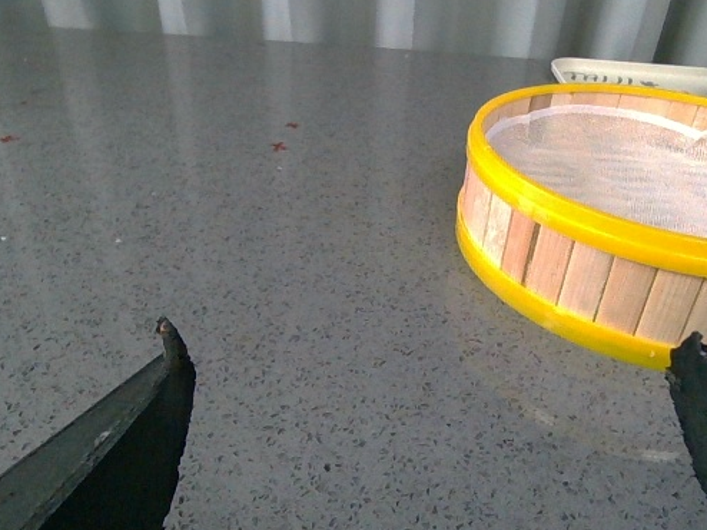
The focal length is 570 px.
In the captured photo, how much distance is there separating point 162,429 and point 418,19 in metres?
0.71

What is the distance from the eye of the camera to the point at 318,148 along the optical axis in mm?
456

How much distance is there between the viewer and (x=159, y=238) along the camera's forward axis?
337mm

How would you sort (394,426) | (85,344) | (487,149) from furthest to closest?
(487,149)
(85,344)
(394,426)

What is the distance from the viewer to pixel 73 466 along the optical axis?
0.07 meters

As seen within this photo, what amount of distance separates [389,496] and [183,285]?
0.16 m

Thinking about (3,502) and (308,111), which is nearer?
(3,502)

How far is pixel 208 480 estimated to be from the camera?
0.20 m

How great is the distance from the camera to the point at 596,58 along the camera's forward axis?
2.336 ft

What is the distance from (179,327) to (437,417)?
0.13 metres

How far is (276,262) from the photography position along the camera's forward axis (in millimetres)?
319

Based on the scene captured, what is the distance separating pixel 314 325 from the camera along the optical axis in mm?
275

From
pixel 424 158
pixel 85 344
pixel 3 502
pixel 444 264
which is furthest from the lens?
pixel 424 158

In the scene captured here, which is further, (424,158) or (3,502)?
(424,158)

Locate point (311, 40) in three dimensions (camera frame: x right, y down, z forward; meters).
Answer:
(-0.055, -0.292, 0.736)

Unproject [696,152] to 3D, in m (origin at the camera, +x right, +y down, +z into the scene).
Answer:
(0.236, -0.077, 0.380)

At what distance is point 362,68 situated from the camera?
0.67 meters

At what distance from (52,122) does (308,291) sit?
332 mm

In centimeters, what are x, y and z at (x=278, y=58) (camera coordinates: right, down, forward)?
(-9.2, -25.5, 69.8)

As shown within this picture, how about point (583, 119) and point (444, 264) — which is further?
point (583, 119)

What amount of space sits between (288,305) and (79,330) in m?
0.10

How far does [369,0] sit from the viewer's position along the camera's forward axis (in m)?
0.71
